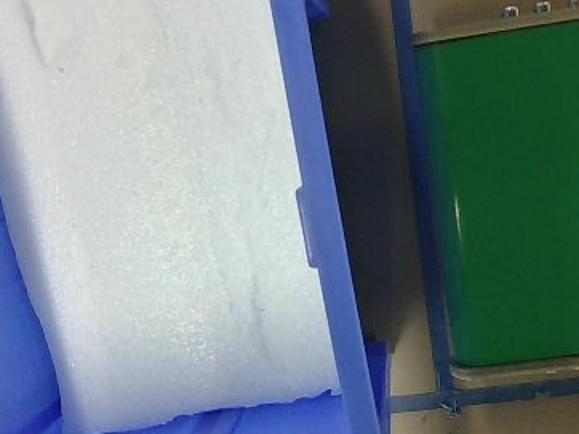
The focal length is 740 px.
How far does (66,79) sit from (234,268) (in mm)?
127

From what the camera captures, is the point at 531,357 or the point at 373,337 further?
the point at 373,337

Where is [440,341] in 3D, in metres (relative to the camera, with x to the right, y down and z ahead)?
(0.085, 0.070, 0.410)

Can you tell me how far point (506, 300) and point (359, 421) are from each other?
0.096 m

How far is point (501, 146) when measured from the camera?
32.0 cm

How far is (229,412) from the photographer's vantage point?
0.400 metres

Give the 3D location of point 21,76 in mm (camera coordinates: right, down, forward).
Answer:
(-134, -71, 388)

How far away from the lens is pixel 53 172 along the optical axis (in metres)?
0.392

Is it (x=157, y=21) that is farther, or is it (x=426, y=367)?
(x=426, y=367)

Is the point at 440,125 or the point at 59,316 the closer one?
the point at 440,125

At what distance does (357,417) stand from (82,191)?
7.64 inches

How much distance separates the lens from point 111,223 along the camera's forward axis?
39.1 cm

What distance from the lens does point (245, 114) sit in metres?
0.375

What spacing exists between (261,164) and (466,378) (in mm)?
145

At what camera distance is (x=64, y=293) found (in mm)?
398

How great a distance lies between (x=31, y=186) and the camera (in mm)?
394

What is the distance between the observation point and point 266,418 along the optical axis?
0.385 metres

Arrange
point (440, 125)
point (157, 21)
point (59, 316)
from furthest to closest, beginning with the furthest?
1. point (59, 316)
2. point (157, 21)
3. point (440, 125)

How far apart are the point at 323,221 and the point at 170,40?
0.510 feet

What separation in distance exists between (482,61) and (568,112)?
0.143ft

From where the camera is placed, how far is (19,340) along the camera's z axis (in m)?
0.394

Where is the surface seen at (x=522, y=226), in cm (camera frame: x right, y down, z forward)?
(10.3, 0.4, 32.3)

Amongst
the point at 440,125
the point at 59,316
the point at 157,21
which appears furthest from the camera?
the point at 59,316
